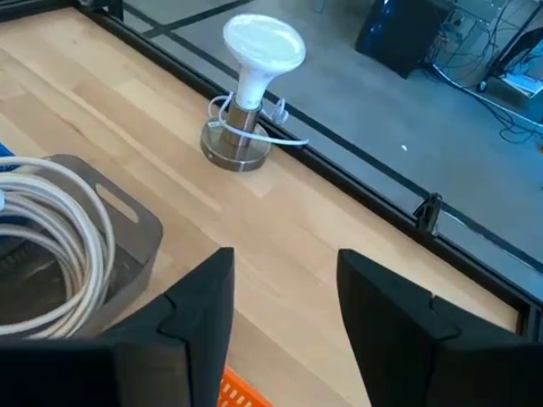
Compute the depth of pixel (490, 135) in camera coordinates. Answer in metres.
That's 2.521 m.
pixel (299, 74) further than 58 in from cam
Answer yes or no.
Yes
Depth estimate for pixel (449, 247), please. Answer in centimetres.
That's 49.4 cm.
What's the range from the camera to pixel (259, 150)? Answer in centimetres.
50.7 cm or so.
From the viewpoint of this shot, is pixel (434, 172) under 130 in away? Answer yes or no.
Yes
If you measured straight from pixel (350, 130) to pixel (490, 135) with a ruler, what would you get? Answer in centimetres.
Straight line: 108.6 cm.
